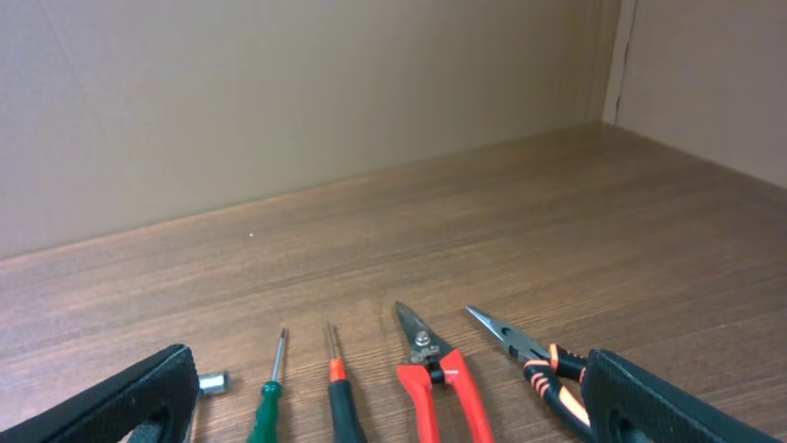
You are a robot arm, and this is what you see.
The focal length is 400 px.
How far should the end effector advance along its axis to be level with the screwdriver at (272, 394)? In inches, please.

5.6 inches

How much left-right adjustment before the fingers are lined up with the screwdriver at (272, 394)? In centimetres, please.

left 8.8 centimetres

